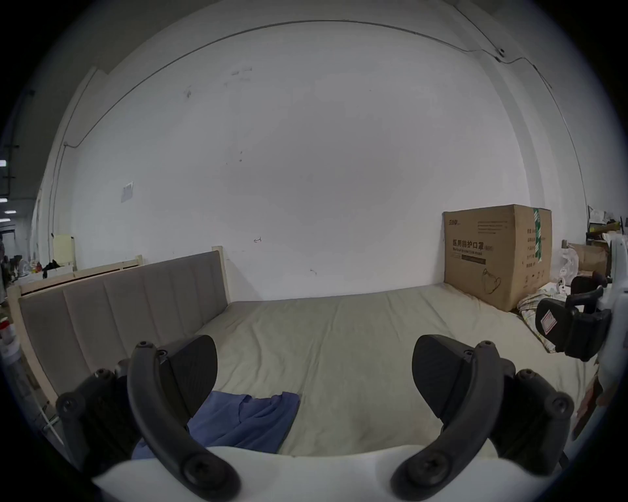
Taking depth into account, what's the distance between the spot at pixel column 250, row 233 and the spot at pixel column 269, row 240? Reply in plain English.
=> Around 132 mm, point to point.
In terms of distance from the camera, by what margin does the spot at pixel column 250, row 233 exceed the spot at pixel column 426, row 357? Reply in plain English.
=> 1043 mm more distance.
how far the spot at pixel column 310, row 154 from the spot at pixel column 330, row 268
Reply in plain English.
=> They're about 723 mm apart.
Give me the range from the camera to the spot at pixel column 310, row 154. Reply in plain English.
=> Maybe 1052 mm.
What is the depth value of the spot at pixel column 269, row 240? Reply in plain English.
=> Maybe 1119 mm.
